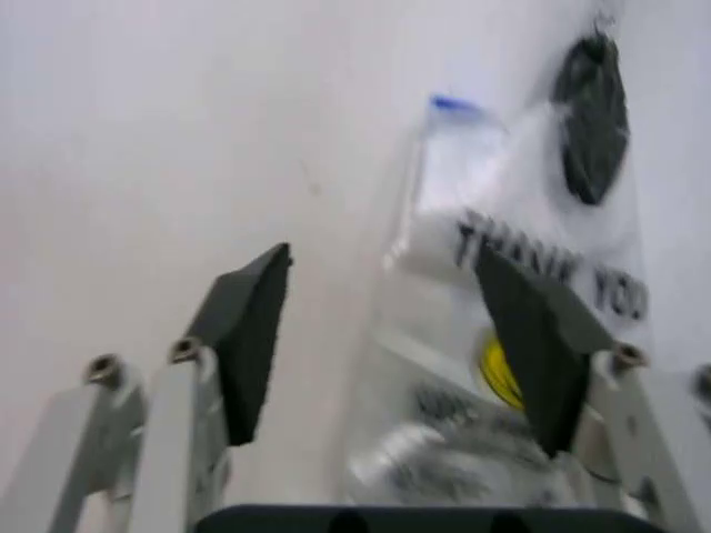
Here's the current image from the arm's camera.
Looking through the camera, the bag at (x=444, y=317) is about 13.8 in away.
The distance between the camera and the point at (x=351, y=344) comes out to 15.9 in.
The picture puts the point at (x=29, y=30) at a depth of 11.6 in.
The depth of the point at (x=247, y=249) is 14.4 in.
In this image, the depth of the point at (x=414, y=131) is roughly 14.0 in.
